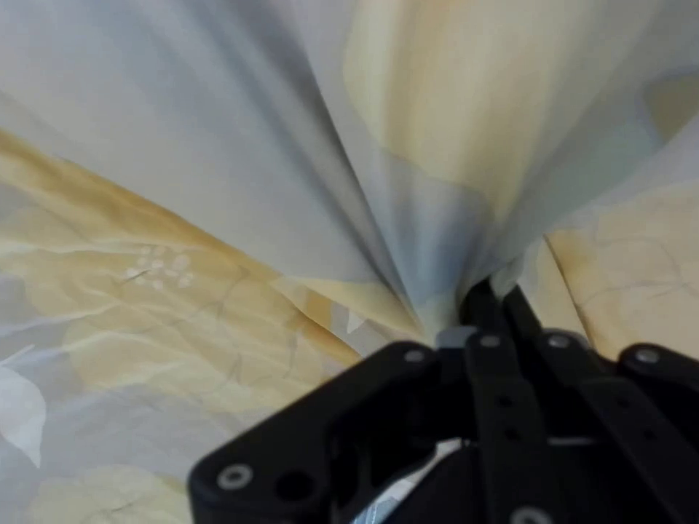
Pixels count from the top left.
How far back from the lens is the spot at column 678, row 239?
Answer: 42.7 cm
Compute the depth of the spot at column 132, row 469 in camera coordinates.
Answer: 76.7 cm
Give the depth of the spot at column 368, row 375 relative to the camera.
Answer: 11.2 cm
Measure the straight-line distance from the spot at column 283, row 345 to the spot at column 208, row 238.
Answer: 14.2 cm
